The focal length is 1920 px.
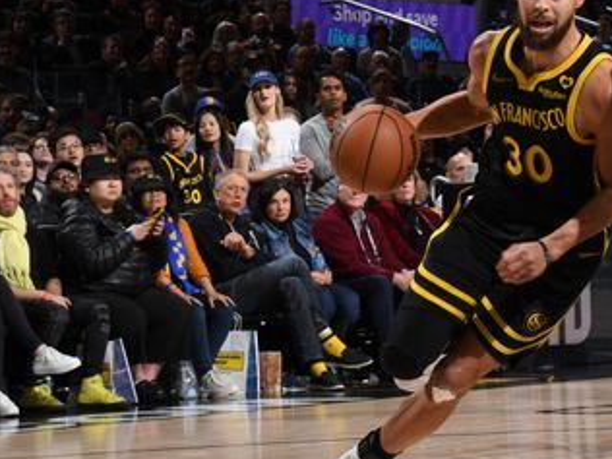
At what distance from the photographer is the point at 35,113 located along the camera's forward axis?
535 inches

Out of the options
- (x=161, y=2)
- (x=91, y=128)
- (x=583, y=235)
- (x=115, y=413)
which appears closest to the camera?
(x=583, y=235)

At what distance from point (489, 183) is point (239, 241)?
519cm

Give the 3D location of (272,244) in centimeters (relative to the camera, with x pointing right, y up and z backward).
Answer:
(-19, -9, -1112)

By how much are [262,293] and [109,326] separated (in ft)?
3.18

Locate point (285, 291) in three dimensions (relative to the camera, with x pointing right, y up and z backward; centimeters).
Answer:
(-11, -34, -1074)

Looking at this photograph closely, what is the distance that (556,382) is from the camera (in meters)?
10.8

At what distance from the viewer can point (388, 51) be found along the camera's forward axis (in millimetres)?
15779

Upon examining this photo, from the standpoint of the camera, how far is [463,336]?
17.8ft

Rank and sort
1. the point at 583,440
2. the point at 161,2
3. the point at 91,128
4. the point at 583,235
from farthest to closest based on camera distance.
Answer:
the point at 161,2 → the point at 91,128 → the point at 583,440 → the point at 583,235

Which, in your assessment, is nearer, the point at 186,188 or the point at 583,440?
the point at 583,440

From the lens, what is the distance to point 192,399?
10.3 metres

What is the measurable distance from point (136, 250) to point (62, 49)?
4522 millimetres

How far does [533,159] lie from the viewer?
5.43 metres

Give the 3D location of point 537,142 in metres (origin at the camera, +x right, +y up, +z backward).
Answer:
(0.66, 0.25, -5.42)

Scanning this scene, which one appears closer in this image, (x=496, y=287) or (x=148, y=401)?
(x=496, y=287)

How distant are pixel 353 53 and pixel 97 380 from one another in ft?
25.6

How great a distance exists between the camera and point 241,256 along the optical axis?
35.5 ft

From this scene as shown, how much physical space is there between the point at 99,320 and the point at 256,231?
4.61ft

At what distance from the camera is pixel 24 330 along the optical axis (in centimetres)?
955

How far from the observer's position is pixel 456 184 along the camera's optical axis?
12.2m

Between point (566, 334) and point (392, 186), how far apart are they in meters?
6.72
